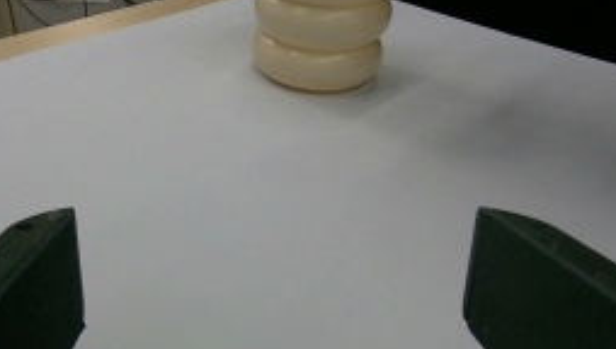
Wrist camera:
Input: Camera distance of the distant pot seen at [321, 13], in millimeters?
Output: 373
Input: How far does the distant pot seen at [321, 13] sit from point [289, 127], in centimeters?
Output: 8.1
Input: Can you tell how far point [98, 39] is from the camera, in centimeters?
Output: 45.4
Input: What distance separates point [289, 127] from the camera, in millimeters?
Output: 368
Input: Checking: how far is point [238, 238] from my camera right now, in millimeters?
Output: 269
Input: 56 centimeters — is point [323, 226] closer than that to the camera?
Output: Yep
